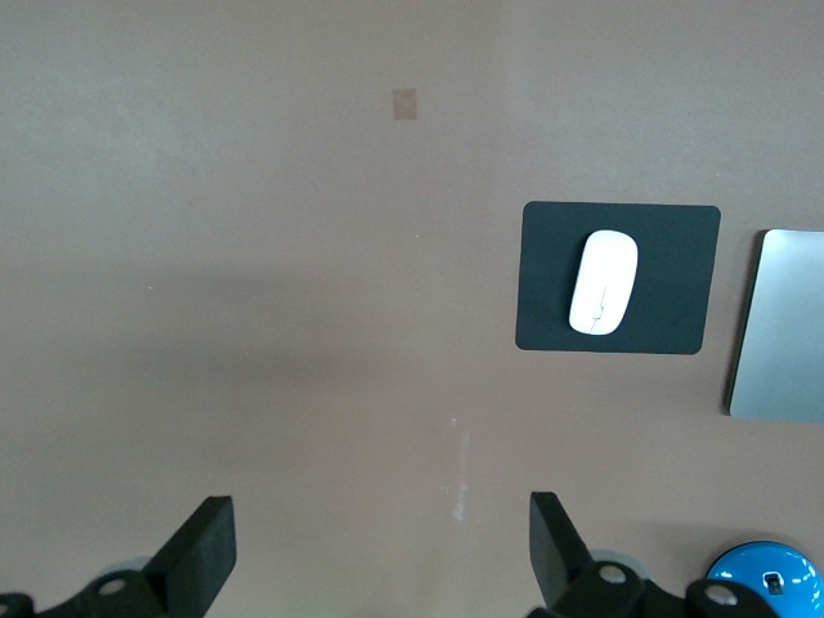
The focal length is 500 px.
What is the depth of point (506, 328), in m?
0.557
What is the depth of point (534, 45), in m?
0.493
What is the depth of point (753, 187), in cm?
51.4
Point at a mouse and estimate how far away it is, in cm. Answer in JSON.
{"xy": [605, 282], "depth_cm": 52.3}
